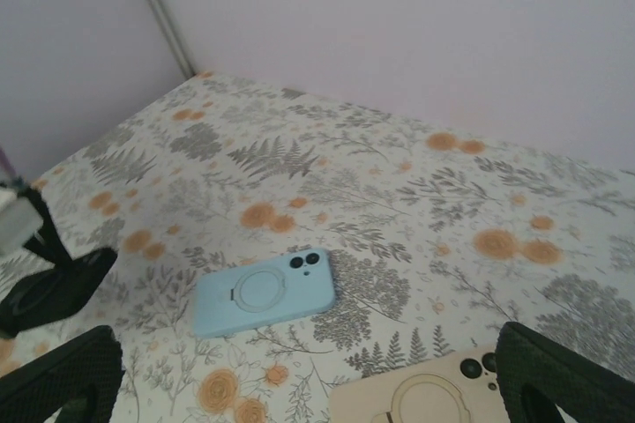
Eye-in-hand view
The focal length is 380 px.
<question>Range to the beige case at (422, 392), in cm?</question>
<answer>Close to 29.5 cm.</answer>
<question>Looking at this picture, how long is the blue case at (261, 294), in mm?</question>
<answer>Around 150 mm, longest side.</answer>
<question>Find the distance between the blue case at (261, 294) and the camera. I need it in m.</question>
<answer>Somewhere near 0.393 m.</answer>
